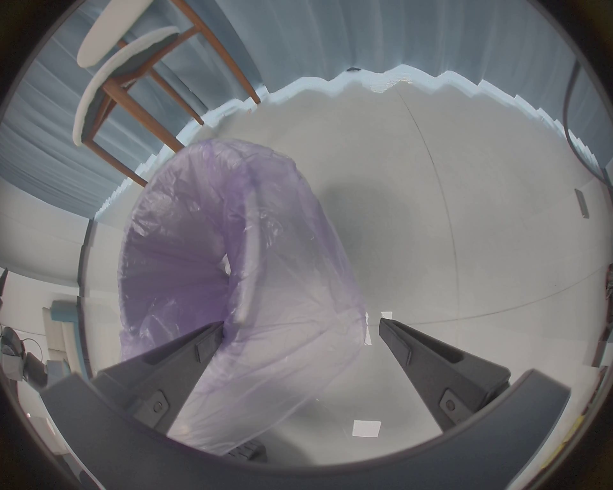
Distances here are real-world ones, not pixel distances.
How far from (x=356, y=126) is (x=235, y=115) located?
0.530 metres

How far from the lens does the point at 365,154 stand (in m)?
0.348

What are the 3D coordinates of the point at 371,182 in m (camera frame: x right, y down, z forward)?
(0.142, -0.135, 0.330)

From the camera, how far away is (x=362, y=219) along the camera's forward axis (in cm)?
31.7

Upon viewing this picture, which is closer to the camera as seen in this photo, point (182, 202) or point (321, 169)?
point (182, 202)

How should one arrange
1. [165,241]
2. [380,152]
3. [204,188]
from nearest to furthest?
[204,188] → [165,241] → [380,152]

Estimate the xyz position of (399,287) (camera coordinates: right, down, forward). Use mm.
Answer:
(169, 77, 270)

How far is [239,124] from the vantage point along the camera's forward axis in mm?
534

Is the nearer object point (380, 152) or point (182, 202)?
point (182, 202)

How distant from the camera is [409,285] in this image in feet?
0.870

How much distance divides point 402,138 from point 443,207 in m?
0.204

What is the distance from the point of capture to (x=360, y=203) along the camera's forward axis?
0.325m

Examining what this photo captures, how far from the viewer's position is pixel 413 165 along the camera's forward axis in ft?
1.015

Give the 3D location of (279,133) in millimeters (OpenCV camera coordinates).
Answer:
(-80, -344, 448)

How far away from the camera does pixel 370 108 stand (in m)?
0.380

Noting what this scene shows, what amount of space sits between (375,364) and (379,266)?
183mm

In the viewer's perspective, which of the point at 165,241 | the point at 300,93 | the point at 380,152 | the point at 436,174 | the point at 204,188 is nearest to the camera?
the point at 204,188

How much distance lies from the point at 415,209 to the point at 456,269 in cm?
14.2

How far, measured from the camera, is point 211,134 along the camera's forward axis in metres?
0.585

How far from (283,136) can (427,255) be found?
0.484 meters

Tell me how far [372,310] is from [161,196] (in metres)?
0.367

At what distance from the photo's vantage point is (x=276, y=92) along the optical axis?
529mm

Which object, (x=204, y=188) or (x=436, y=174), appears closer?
(x=204, y=188)
